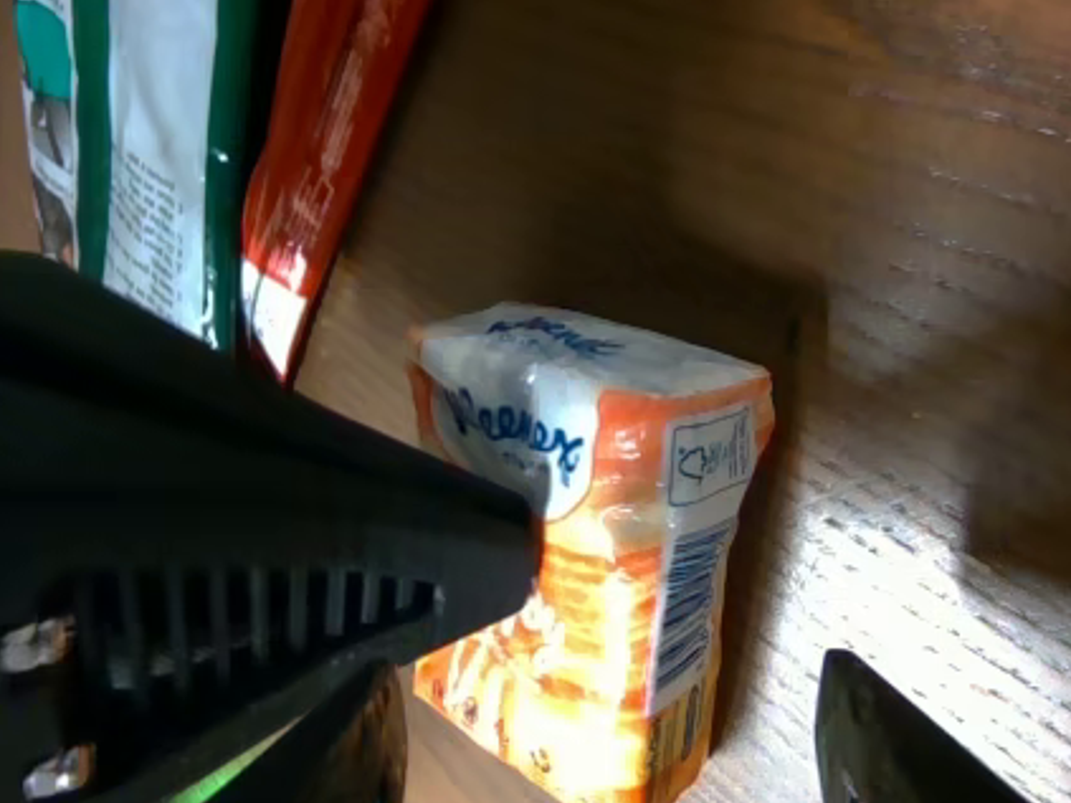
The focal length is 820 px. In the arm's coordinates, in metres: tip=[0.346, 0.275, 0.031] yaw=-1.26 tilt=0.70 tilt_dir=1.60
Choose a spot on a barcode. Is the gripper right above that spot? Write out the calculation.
Barcode: pixel (679, 619)
Where the gripper would land: (723, 636)
Offset right in the picture ≈ -0.004 m
Offset up in the picture ≈ 0.003 m
Picture right, in the arm's axes = (cos(yaw), sin(yaw)) = (cos(-1.26), sin(-1.26)) = (0.306, -0.952)
Picture up, in the arm's axes = (-sin(yaw), cos(yaw)) = (0.952, 0.306)
Move = offset right * picture right + offset up * picture up = -0.004 * (0.306, -0.952) + 0.003 * (0.952, 0.306) = (0.002, 0.005) m
Goal = tip + move = (0.346, 0.275) + (0.002, 0.005) = (0.348, 0.280) m
Distance to move = sqrt(0.002^2 + 0.005^2) = 0.005 m
Lined up (within 0.02 m)? 0.005 < 0.02, so yes
